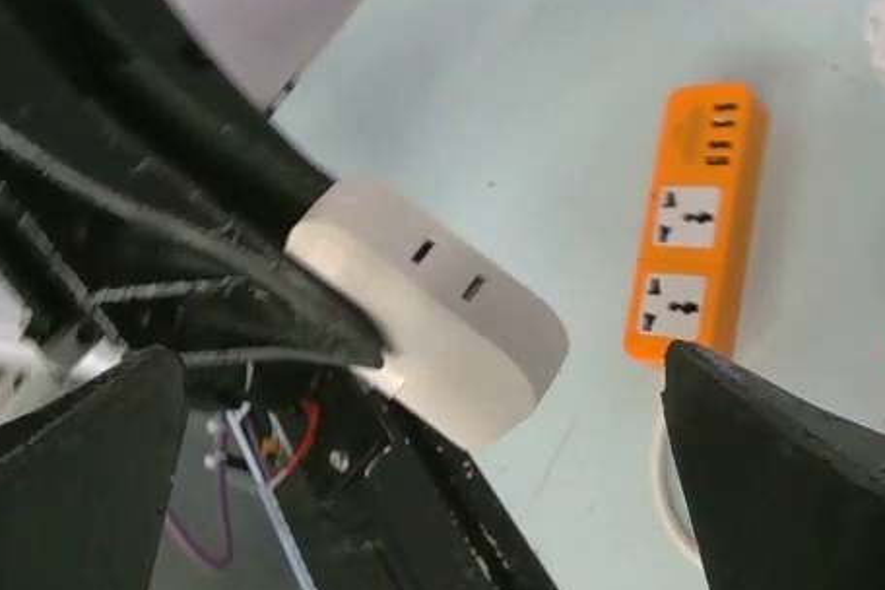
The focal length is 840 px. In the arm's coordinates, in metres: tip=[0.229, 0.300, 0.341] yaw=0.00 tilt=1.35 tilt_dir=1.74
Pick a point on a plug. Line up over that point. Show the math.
Plug: at (472, 330)
Where the gripper would land: (854, 520)
Gap right in the image ≈ -0.009 m
Gap up in the image ≈ 0.015 m
Image right, in the arm's axes = (cos(yaw), sin(yaw)) = (cos(0.00), sin(0.00)) = (1.000, 0.000)
Image up, in the arm's axes = (-sin(yaw), cos(yaw)) = (0.000, 1.000)
Move = gap right × image right + gap up × image up = -0.009 × (1.000, 0.000) + 0.015 × (0.000, 1.000) = (-0.009, 0.015) m
Goal = tip + move = (0.229, 0.300) + (-0.009, 0.015) = (0.220, 0.315) m
Length of the move = √((-0.009)² + 0.015²) = 0.017 m
Lined up already (within 0.02 m)? 0.017 < 0.02, so yes
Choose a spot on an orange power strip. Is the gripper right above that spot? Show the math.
Orange power strip: at (713, 132)
Where the gripper would land: (854, 520)
Gap right in the image ≈ -0.025 m
Gap up in the image ≈ 0.202 m
Image right, in the arm's axes = (cos(yaw), sin(yaw)) = (cos(0.00), sin(0.00)) = (1.000, 0.000)
Image up, in the arm's axes = (-sin(yaw), cos(yaw)) = (0.000, 1.000)
Move = gap right × image right + gap up × image up = -0.025 × (1.000, 0.000) + 0.202 × (0.000, 1.000) = (-0.025, 0.202) m
Goal = tip + move = (0.229, 0.300) + (-0.025, 0.202) = (0.204, 0.502) m
Length of the move = √((-0.025)² + 0.202²) = 0.204 m
Lined up (within 0.02 m)? 0.204 ≥ 0.02, so no
